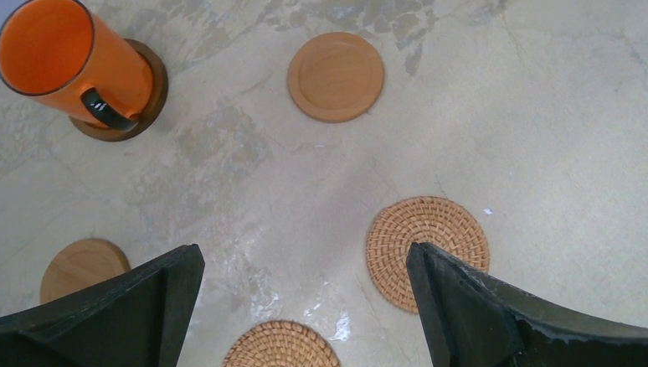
Can you tell if the spot at pixel (405, 252) is closer to the camera than the spot at pixel (518, 344)? Return a boolean.
False

is the spot at pixel (110, 170) closer than 80 cm to the camera
Return a boolean.
True

How far is the spot at pixel (394, 302) from where the picture was taken?
29.3 cm

Tell me the distance between the spot at pixel (405, 252) and the spot at pixel (394, 302).
4.1 cm

i need the depth for the spot at pixel (507, 126)
31.2 cm

What's the camera's distance to the spot at pixel (448, 54)?
33.3 cm

How far from the camera would you say the spot at pixel (533, 130) is?
30.8 cm

